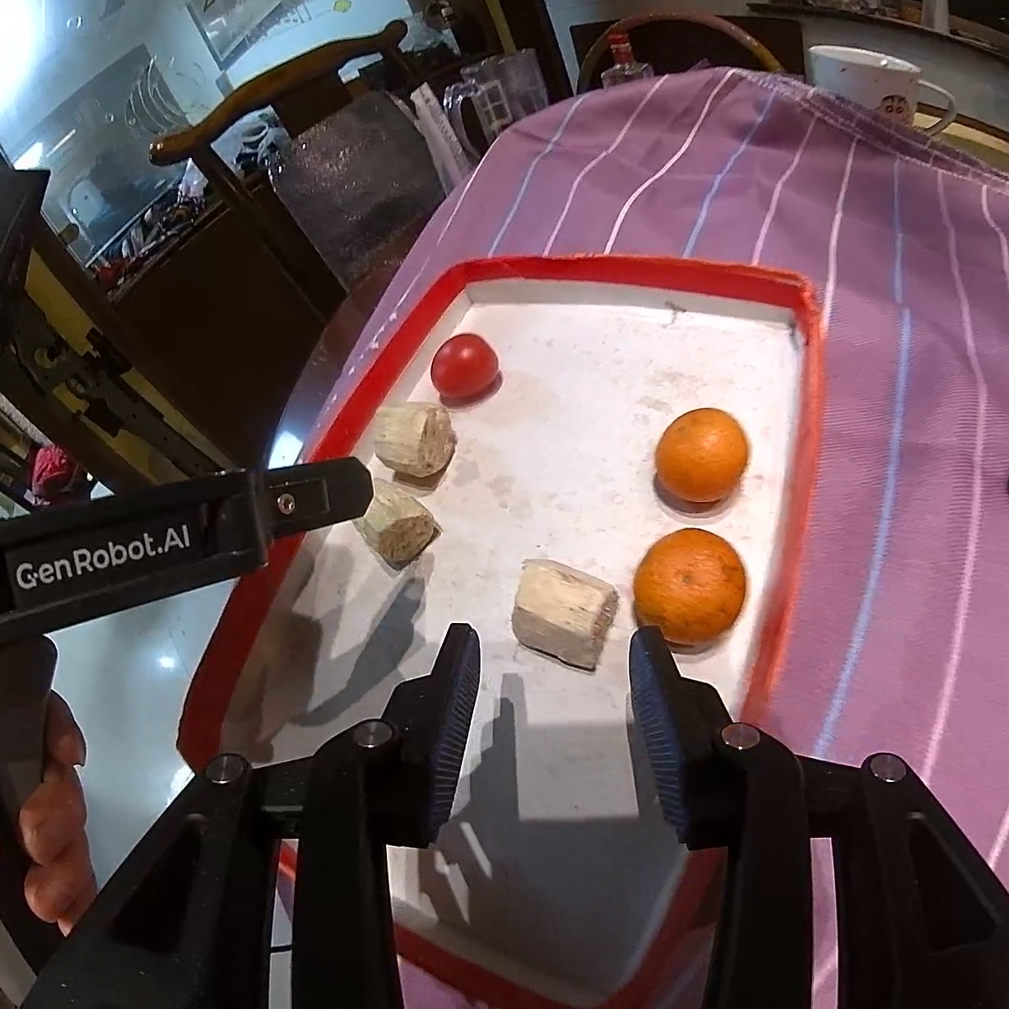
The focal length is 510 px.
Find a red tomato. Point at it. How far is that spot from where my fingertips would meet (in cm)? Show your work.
Where the fingertips would meet: at (554, 645), depth ≈ 12.9 cm
Red tomato: at (463, 365), depth ≈ 22.7 cm
Ahead = object depth - fingertip depth = 22.7 - 12.9 = 9.8 cm
Right of the fingertips ≈ -4.2 cm
Down from the fingertips ≈ -10.2 cm
Straight-line distance = sqrt(ahead^2 + right^2 + down^2) = sqrt(9.8^2 + (-4.2)^2 + (-10.2)^2) = 14.8 cm
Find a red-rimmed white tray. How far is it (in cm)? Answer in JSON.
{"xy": [805, 433], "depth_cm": 16.4}
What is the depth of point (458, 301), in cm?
28.0
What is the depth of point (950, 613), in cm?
13.3
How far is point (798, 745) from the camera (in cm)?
13.0
